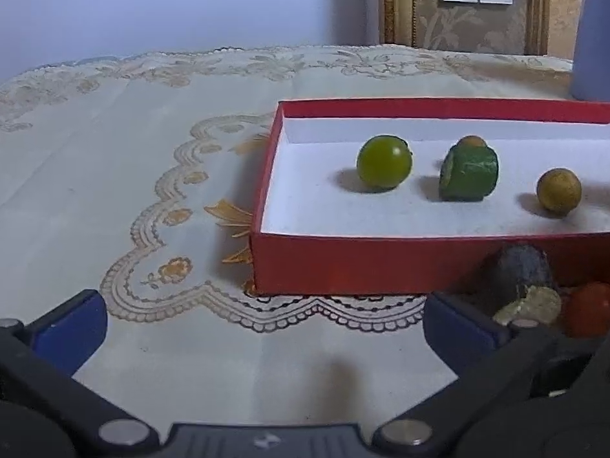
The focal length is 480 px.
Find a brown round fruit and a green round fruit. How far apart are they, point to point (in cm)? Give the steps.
Brown round fruit: at (559, 191), depth ≈ 25.0 cm
Green round fruit: at (384, 162), depth ≈ 28.7 cm
Difference across the image ≈ 10.6 cm
Depth difference = 28.7 - 25.0 = 3.7 cm
Distance = √(difference across the image² + depth difference²) = √(10.6² + 3.7²) = 11.2 cm
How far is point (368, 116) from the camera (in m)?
0.365
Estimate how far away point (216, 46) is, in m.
0.992
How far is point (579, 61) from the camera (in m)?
0.459
